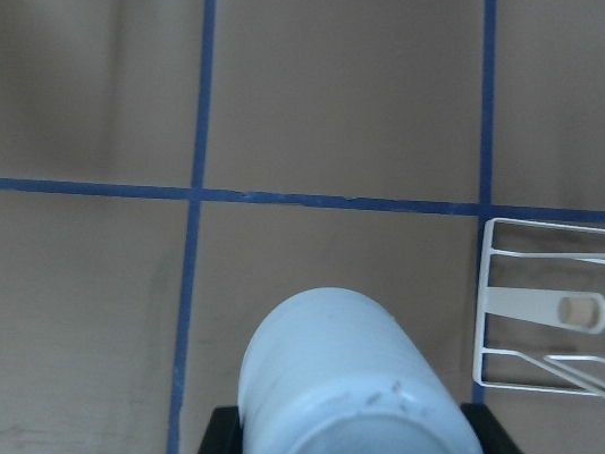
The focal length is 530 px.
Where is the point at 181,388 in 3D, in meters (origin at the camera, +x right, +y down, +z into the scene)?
(-0.097, 0.130, 0.422)

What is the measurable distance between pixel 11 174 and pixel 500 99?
412 mm

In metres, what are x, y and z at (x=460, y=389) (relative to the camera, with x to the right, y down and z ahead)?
(0.125, 0.130, 0.415)

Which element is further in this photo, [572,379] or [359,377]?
[572,379]

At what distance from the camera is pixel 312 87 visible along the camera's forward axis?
44.6 cm

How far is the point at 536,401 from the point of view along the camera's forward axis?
0.413 m

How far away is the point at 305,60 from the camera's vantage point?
1.471 feet

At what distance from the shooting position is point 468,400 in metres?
0.414

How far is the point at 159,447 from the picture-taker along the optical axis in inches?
16.42

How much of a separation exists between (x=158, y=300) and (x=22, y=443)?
0.514 feet

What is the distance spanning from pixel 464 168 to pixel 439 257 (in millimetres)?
76

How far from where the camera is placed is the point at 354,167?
0.437 meters

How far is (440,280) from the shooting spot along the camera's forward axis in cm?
42.6

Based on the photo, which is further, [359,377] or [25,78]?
[25,78]

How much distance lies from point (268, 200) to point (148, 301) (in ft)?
0.420

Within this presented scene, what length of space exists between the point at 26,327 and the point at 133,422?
117 millimetres

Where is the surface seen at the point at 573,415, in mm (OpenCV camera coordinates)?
(215, 150, 411)

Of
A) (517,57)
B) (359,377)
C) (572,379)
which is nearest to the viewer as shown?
(359,377)

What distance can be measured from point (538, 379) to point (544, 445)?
51mm

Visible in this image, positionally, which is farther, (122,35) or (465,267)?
(122,35)

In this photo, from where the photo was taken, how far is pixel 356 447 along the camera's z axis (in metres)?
0.120

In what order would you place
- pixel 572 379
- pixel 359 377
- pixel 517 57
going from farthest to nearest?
pixel 517 57 → pixel 572 379 → pixel 359 377

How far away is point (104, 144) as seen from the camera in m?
0.445
